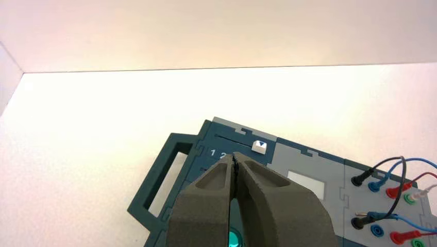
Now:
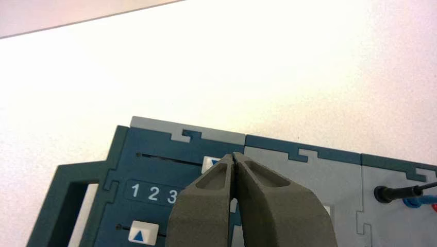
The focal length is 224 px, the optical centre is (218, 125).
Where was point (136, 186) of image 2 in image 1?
[213, 150]
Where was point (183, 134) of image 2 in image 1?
[242, 130]
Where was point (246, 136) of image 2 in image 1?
[277, 137]
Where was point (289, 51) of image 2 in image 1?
[304, 107]
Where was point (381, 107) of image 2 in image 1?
[365, 151]
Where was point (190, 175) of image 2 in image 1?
[244, 150]
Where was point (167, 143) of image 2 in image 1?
[232, 133]
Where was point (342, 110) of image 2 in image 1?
[338, 148]
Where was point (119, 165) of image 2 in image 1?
[204, 139]
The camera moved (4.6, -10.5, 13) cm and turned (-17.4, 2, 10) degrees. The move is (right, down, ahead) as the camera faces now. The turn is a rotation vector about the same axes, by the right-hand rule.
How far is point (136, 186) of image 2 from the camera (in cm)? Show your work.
In image 1: (213, 150)
Lens distortion: small
With the camera's turn undone = (213, 150) rotated by (17.4, -2, -10) degrees = (204, 83)
Parallax in y = 83 - 186 = -103 px
Pixels from centre = 83 - 125 = -42 px
Depth = (focal length · move down - pixels from centre · move ahead) / parallax = (224 · (-10.5) - (-42) · 13) / (-103) = (-2352 - (-546)) / (-103) = -1806 / (-103) = 17.5 cm
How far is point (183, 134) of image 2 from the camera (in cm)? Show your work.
In image 1: (242, 130)
Lens distortion: small
With the camera's turn undone = (242, 130) rotated by (17.4, -2, -10) degrees = (229, 57)
Parallax in y = 57 - 134 = -77 px
Pixels from centre = 57 - 125 = -68 px
Depth = (focal length · move down - pixels from centre · move ahead) / parallax = (224 · (-10.5) - (-68) · 13) / (-77) = (-2352 - (-884)) / (-77) = -1468 / (-77) = 19.1 cm
